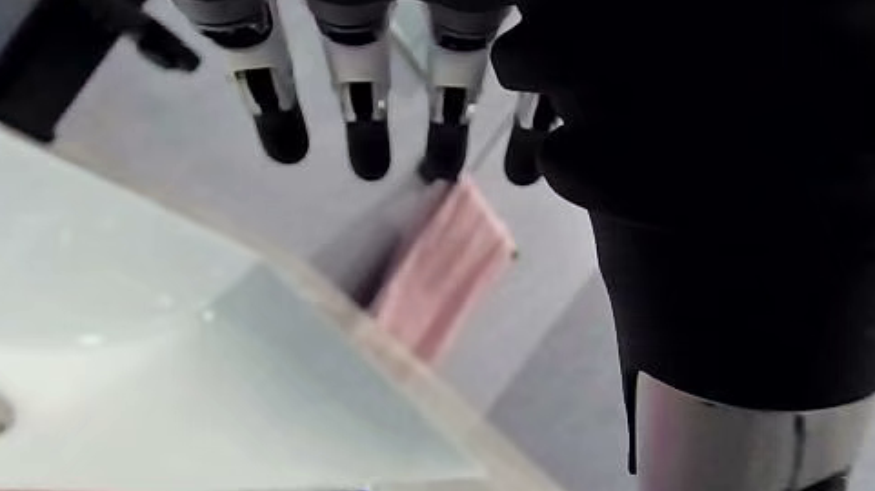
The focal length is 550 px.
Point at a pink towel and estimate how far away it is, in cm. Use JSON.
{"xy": [461, 253], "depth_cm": 86.0}
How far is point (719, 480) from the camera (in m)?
0.077
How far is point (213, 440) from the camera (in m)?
0.368
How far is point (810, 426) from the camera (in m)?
0.069
